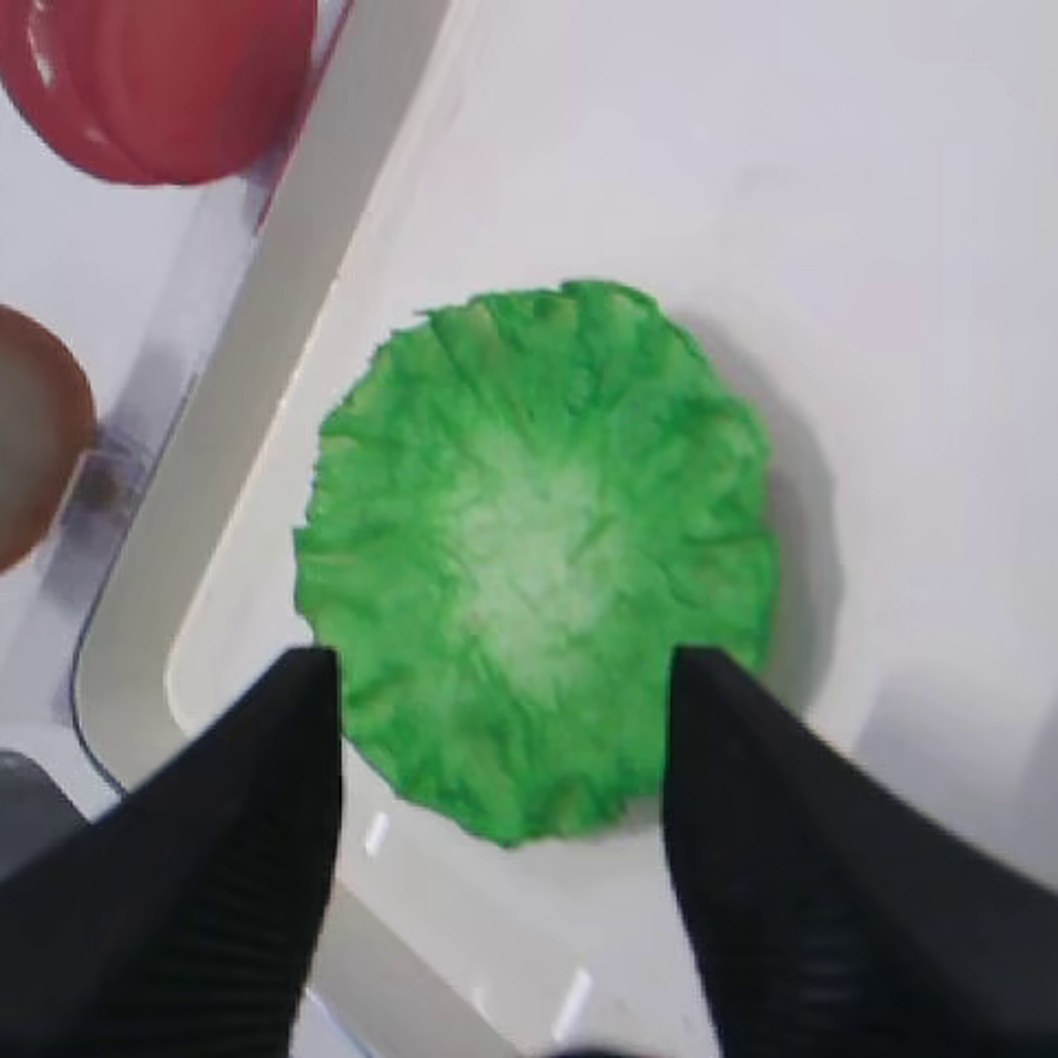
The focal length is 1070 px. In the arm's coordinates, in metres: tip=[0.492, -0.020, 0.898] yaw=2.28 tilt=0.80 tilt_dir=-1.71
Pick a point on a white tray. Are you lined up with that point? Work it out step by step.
White tray: pixel (918, 214)
Going straight down, the gripper lands at: (809, 712)
Offset right in the picture ≈ 0.027 m
Offset up in the picture ≈ 0.096 m
Picture right, in the arm's axes = (cos(yaw), sin(yaw)) = (cos(2.28), sin(2.28)) = (-0.651, 0.759)
Picture up, in the arm's axes = (-sin(yaw), cos(yaw)) = (-0.759, -0.651)
Move = offset right × picture right + offset up × picture up = 0.027 × (-0.651, 0.759) + 0.096 × (-0.759, -0.651) = (-0.090, -0.042) m
Target = tip + move = (0.492, -0.020) + (-0.090, -0.042) = (0.402, -0.062) m
Length of the move = √((-0.090)² + (-0.042)²) = 0.099 m
Lined up (within 0.02 m)? 0.099 ≥ 0.02, so no
